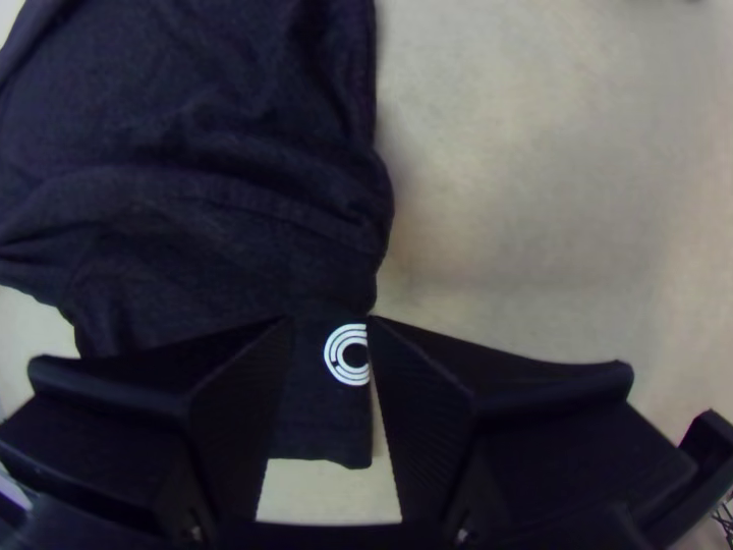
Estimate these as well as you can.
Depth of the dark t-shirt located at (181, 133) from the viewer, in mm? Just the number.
139
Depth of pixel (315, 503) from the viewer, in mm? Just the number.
172
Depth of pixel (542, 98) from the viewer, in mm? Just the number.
120
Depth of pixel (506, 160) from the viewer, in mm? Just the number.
128
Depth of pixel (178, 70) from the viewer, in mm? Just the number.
139
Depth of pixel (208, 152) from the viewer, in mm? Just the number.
134
